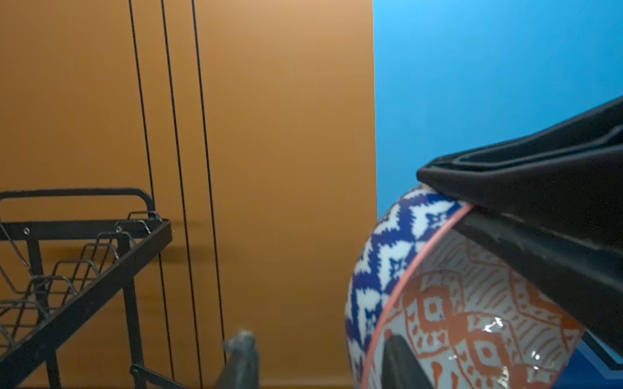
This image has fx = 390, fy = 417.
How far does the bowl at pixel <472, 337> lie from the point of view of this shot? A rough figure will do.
~7 inches
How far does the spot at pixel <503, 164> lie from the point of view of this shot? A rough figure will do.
~5 inches
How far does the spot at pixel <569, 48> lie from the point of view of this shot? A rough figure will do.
~16 inches
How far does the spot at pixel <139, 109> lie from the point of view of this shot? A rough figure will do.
~18 inches
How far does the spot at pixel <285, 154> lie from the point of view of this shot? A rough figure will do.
~18 inches
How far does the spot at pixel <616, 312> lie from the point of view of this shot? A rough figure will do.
~3 inches
